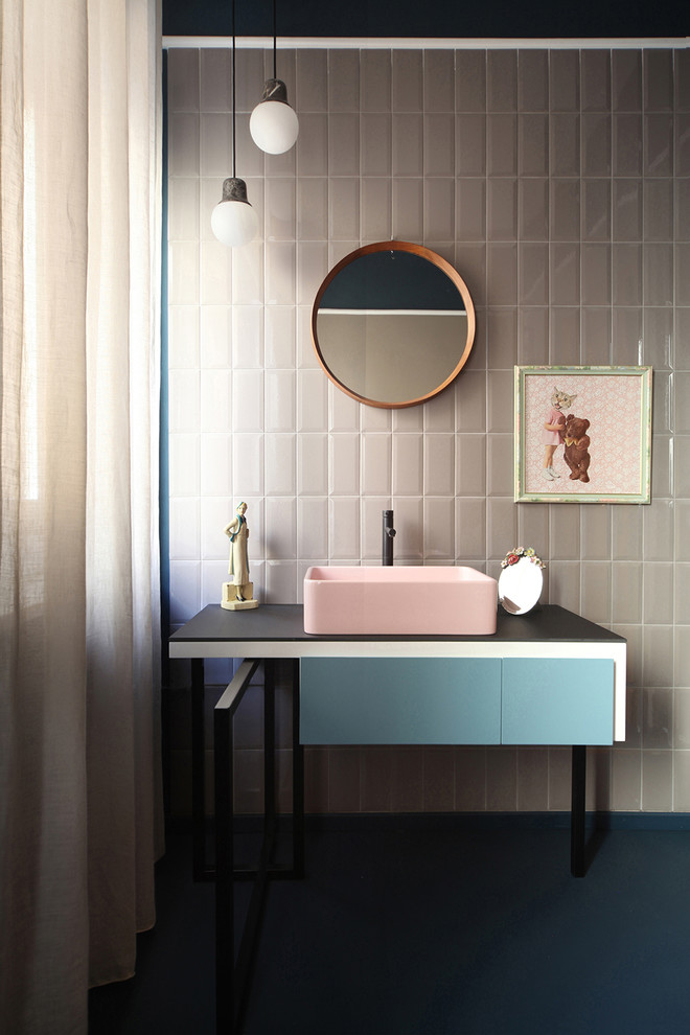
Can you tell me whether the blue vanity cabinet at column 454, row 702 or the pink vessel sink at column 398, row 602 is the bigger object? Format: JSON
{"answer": "blue vanity cabinet"}

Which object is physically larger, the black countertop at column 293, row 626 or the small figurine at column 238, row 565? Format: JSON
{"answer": "black countertop"}

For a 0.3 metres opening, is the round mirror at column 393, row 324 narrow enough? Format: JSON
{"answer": false}

